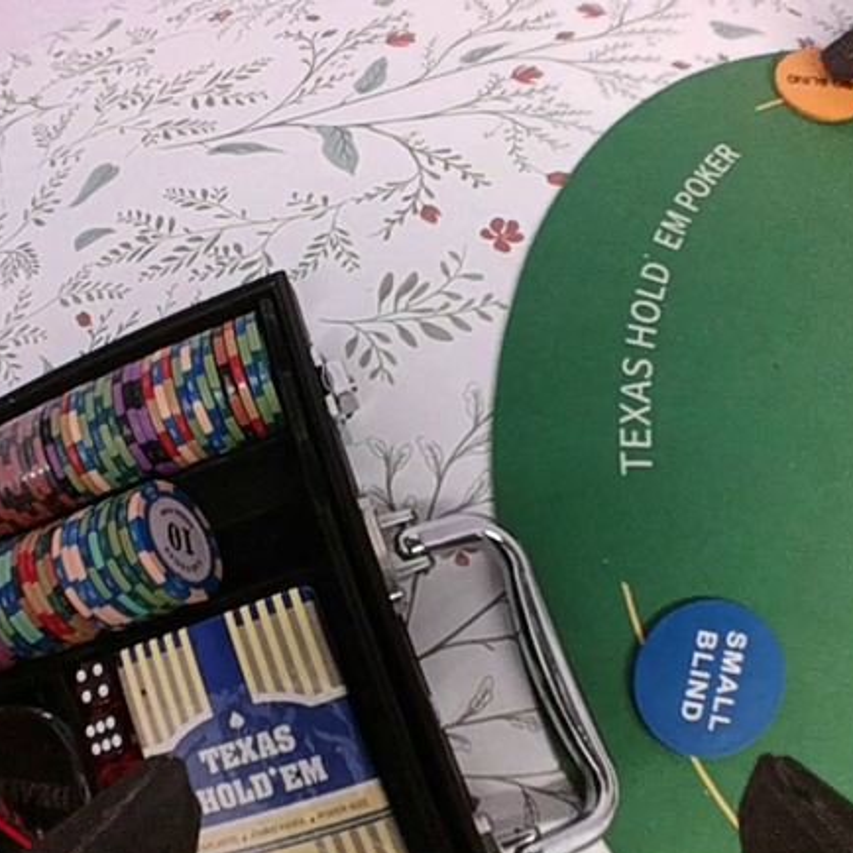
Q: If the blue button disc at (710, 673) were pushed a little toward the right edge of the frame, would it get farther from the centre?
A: yes
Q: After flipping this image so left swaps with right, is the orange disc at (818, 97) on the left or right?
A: left
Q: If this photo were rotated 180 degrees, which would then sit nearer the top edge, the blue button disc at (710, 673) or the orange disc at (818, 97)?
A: the blue button disc
